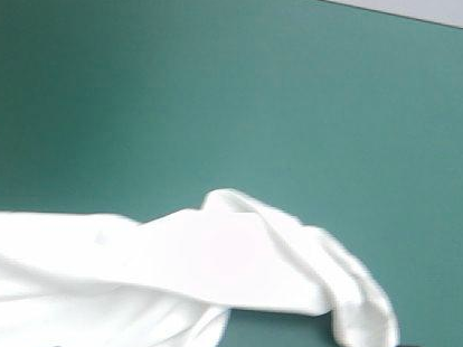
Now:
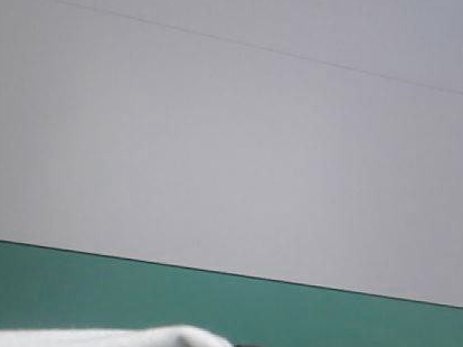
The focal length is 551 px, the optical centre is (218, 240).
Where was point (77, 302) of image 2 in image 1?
[274, 29]
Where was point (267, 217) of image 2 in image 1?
out of view
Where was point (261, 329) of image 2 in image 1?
[452, 69]
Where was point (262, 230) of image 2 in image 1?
out of view
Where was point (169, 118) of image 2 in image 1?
out of view
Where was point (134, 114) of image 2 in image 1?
out of view
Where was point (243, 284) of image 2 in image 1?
[438, 25]
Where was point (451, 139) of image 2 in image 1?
out of view
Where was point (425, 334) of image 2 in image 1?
out of view
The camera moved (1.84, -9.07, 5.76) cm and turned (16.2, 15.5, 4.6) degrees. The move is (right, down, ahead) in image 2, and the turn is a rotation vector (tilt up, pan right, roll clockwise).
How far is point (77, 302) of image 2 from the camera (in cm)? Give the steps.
Match in image 1: (274, 29)
Lens distortion: small
With the camera's turn undone = (274, 29) rotated by (-16.2, -15.5, -4.6) degrees = (114, 196)
Disparity in y = 196 - 302 = -106 px
Pixels from centre = 196 - 240 = -44 px
Depth = (focal length · move down - pixels from centre · move ahead) / disparity = (551 · (-9.07) - (-44) · 5.76) / (-106) = (-4997.57 - (-253.44)) / (-106) = -4744.13 / (-106) = 44.8 cm
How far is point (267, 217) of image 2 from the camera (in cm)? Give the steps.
Match in image 1: out of view, so can't triangulate
Depth ≈ 56.3 cm
